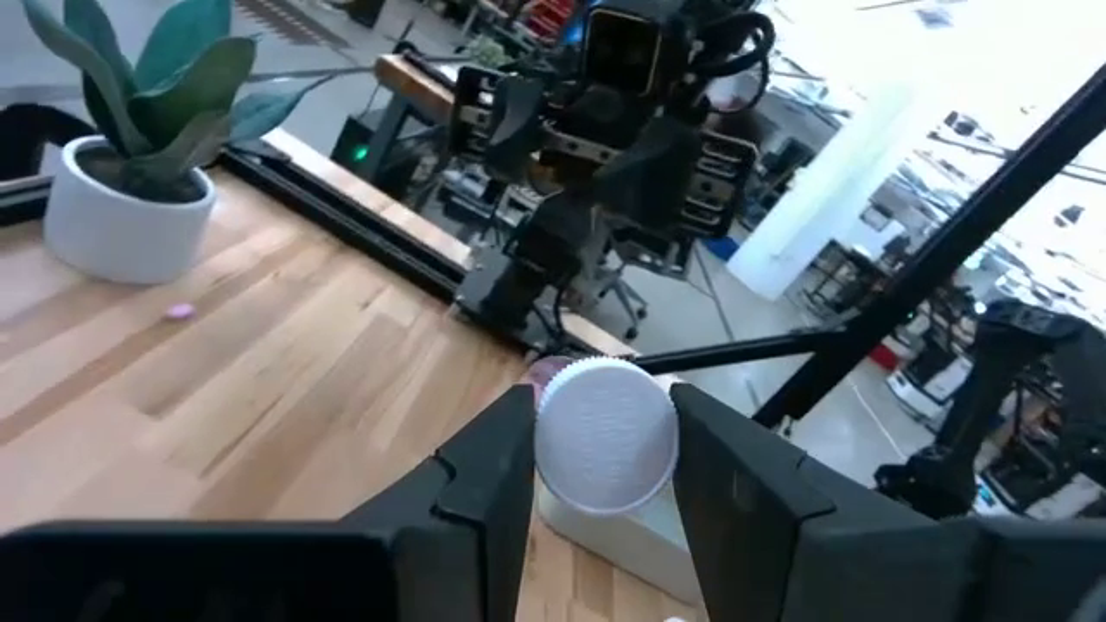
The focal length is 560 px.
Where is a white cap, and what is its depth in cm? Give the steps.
Pixel: (609, 425)
Edges: (607, 358), (607, 514)
Size in the image = 514 - 358 = 156 px
True size ≈ 2.6 cm
Distance = focal length * true size / size in the image = 560 * 2.6 / 156 = 9.3 cm
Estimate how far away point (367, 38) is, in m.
4.809
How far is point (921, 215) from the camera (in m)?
4.728
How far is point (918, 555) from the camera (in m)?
0.042
